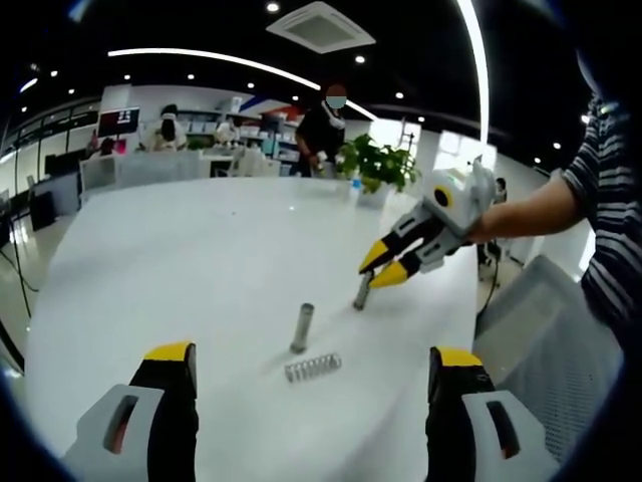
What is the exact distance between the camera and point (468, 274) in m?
0.449

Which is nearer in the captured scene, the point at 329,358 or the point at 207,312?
the point at 329,358

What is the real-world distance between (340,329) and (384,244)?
4.67 inches

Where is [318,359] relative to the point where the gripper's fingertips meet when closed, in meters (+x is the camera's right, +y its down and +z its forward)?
(-0.003, 0.050, 0.073)

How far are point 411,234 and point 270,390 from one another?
0.785 feet

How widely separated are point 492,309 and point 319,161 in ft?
4.966

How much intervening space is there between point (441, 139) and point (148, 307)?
536.8 centimetres

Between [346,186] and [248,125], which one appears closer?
[346,186]

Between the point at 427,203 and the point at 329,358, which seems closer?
the point at 329,358

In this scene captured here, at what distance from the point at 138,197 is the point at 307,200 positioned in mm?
667

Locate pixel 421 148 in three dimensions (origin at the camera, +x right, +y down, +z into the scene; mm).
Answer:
(2429, -2373, 4177)

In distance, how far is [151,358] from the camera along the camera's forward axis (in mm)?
65

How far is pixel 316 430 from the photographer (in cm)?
12.2

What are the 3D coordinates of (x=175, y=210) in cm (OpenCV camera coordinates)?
(-39.8, -10.8, 48.9)

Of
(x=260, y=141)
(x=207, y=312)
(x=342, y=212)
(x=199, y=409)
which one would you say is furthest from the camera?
(x=260, y=141)

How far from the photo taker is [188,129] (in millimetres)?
3448

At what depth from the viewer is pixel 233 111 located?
12.795ft

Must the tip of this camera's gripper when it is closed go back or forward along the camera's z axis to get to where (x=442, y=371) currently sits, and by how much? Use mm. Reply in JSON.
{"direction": "back", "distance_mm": 44}

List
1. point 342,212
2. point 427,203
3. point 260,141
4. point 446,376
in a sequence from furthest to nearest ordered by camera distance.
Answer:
point 260,141 > point 342,212 > point 427,203 > point 446,376

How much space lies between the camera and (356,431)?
124 mm

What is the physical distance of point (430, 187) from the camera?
0.711ft

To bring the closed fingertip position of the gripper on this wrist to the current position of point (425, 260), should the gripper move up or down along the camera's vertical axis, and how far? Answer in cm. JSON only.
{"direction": "up", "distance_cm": 4.5}

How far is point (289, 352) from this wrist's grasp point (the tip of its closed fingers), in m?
0.095

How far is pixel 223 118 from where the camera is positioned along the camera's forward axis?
12.675 ft

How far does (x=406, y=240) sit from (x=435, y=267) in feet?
0.175

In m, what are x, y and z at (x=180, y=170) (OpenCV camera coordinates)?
(-0.718, -0.410, 0.883)

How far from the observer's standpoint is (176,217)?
1.472ft
